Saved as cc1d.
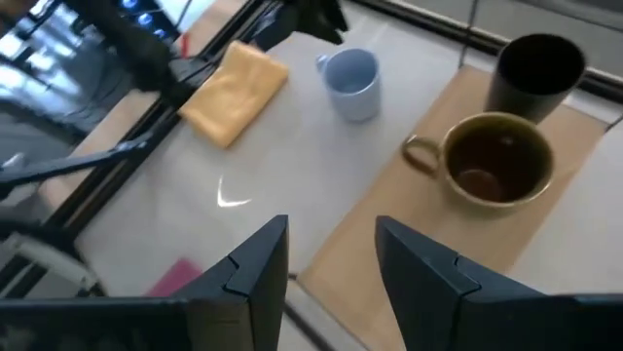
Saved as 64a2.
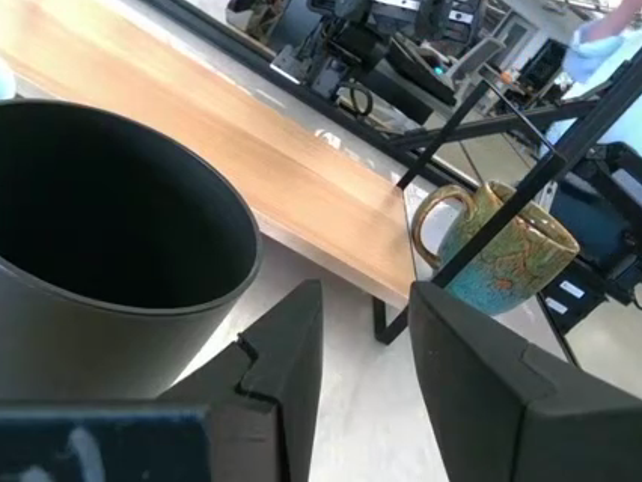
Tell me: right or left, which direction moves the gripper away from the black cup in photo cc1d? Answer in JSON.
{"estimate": "left"}
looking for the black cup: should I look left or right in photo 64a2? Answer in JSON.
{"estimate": "left"}
